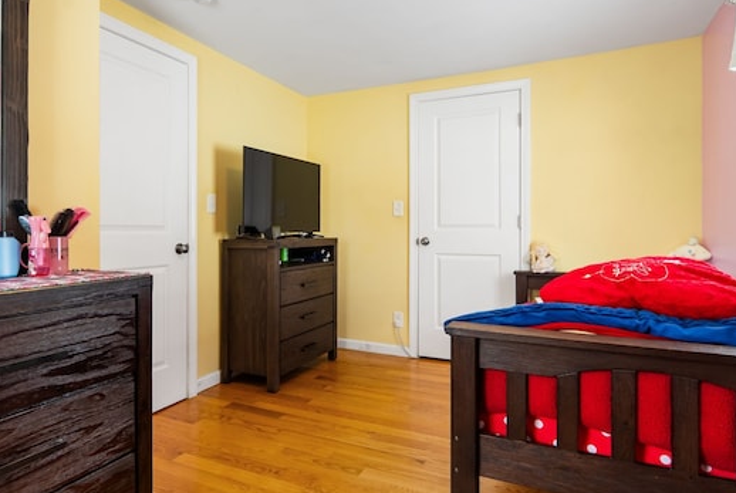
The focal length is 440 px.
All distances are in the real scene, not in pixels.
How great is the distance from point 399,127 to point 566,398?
2790mm

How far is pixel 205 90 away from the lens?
2733 millimetres

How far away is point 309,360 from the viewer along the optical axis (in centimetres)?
310

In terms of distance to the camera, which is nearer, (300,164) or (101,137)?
(101,137)

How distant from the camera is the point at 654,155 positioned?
2987 millimetres

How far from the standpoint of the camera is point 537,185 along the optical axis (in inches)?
128

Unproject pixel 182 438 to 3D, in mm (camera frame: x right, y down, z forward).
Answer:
(-920, 945, 2138)

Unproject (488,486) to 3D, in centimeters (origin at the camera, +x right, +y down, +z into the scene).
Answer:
(48, 97, 187)

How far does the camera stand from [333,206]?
3.86 m

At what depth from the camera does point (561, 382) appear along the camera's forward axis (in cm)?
118

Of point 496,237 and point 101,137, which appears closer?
point 101,137

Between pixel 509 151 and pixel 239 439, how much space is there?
2.62 metres

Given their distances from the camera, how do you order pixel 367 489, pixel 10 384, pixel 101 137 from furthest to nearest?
pixel 101 137 > pixel 367 489 > pixel 10 384

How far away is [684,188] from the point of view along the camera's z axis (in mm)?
2937

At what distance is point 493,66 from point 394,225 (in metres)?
1.41

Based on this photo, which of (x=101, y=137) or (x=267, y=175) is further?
(x=267, y=175)

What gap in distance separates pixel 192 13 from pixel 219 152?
871 millimetres

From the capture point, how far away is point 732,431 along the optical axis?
3.50 ft

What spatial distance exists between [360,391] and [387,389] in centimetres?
18

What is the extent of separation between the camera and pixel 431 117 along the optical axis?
3.50m

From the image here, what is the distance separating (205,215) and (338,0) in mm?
1511

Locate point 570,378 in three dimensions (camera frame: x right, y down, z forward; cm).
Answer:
(51, 34, 118)

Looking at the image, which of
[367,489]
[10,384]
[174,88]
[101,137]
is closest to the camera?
[10,384]
